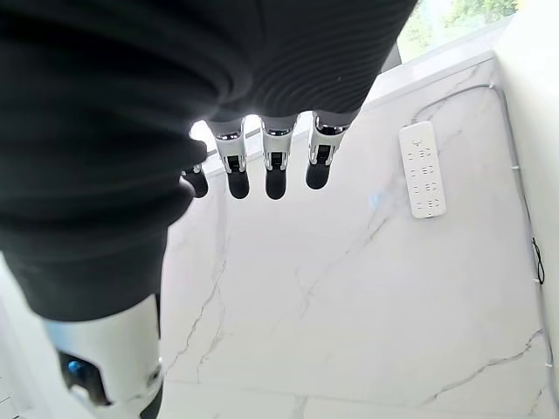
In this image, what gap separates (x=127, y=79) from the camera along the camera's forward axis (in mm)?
48

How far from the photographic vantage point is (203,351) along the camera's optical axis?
1221mm

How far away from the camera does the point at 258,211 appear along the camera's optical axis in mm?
884

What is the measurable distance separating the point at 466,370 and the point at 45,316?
90.8 cm

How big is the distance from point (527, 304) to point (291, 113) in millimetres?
795

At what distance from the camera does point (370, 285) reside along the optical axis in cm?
76.2

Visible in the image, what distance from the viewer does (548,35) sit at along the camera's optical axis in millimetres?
417

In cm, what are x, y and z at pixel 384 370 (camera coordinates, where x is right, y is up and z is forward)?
(34.0, -42.4, 79.5)

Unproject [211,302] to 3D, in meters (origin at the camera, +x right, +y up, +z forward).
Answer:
(-0.220, -0.323, 1.119)

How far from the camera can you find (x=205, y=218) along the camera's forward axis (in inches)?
39.97

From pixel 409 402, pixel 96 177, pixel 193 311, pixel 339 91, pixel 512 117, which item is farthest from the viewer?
pixel 193 311

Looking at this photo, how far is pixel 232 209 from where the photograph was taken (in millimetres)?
936

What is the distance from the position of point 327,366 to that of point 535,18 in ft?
3.118

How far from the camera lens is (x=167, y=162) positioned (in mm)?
61

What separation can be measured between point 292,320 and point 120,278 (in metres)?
0.920

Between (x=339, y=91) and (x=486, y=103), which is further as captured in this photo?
(x=486, y=103)

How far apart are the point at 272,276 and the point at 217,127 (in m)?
0.806

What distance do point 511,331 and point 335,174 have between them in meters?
0.544

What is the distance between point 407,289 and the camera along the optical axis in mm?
717

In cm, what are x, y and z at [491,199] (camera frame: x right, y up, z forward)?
(48.1, 5.0, 59.2)

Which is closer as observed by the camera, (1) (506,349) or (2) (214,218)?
(1) (506,349)

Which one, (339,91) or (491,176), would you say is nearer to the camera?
(339,91)

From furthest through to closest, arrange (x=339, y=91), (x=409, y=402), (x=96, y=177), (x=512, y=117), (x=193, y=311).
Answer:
(x=193, y=311), (x=409, y=402), (x=512, y=117), (x=339, y=91), (x=96, y=177)
